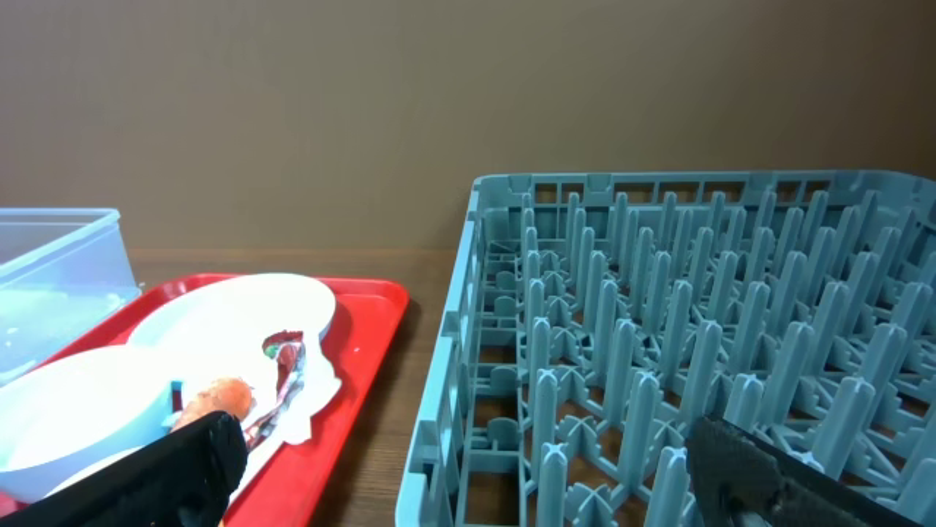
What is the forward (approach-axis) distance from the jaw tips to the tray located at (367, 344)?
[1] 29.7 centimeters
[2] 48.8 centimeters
[1]
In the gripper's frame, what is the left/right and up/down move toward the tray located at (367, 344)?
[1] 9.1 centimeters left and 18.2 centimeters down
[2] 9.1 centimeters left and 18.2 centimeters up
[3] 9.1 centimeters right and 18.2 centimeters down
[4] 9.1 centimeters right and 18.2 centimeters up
[1]
